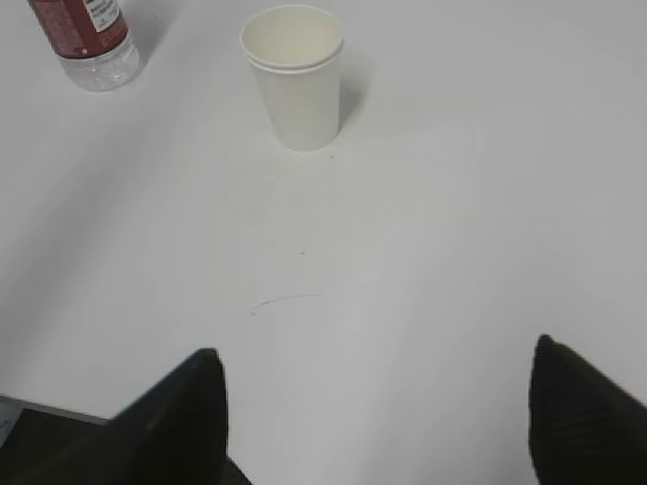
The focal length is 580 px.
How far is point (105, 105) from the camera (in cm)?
50.6
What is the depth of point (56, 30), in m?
0.460
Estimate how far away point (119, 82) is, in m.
0.514
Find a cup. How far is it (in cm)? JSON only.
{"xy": [296, 75], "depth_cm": 39.6}
